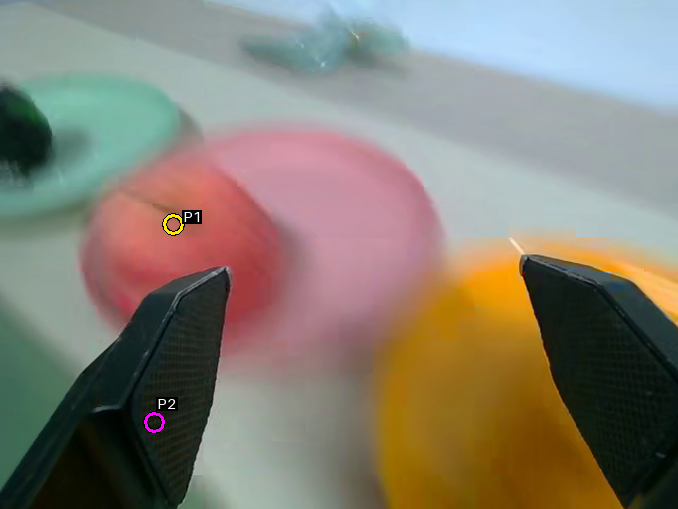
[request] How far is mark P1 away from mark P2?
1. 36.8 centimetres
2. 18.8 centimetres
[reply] 2. 18.8 centimetres
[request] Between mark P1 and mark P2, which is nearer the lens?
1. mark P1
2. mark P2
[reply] 2. mark P2
